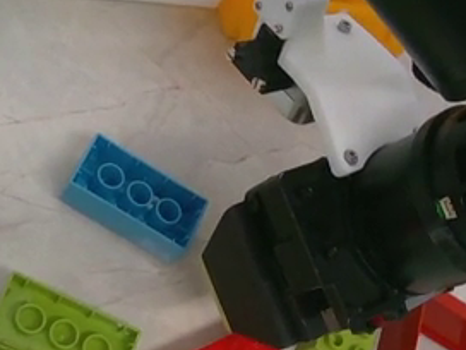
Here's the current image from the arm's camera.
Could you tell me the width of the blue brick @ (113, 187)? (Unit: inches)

Roughly 1.4 inches

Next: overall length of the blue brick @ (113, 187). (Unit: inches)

Roughly 2.5 inches

